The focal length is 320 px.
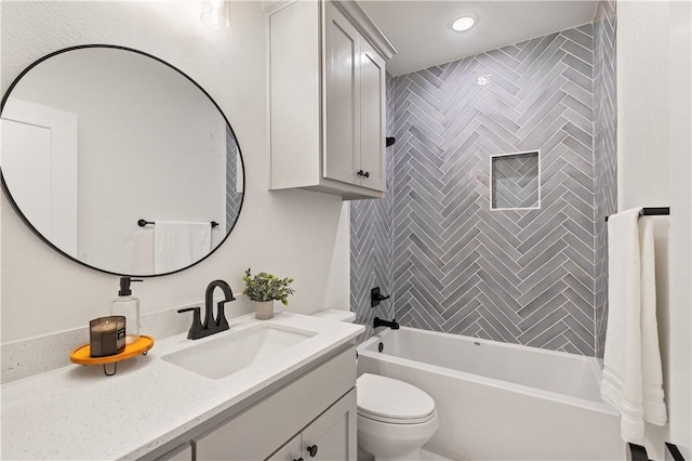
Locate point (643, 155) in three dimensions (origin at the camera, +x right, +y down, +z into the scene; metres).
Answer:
(1.22, -0.31, 1.30)

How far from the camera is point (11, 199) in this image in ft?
2.77

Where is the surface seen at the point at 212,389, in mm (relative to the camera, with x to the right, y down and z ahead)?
(-327, 388, 772)

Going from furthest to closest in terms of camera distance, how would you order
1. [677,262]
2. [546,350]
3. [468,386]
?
[546,350] → [468,386] → [677,262]

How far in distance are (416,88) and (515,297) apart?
2.03 metres

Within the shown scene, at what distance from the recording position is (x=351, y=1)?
5.11 ft

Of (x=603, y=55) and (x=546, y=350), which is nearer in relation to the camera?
(x=603, y=55)

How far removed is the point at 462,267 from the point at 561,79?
5.28ft

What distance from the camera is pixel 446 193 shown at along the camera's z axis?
2.79m

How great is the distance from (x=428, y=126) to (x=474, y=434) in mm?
2373

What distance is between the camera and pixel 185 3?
126 centimetres

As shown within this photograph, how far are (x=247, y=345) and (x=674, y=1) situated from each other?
4.82 feet

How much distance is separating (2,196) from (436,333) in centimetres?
272

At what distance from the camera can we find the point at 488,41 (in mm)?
2477

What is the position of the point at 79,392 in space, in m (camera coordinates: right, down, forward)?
(-0.65, 0.39, 0.77)

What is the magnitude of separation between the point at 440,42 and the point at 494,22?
395 millimetres

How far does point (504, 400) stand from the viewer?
1763 mm

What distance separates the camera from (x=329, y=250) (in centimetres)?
203

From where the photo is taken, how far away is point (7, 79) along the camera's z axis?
0.85m

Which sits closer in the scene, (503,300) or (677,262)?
(677,262)

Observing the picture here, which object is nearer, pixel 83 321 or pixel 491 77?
pixel 83 321

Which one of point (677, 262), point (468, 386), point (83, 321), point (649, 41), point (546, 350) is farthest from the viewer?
point (546, 350)

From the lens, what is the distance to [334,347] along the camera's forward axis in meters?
1.12
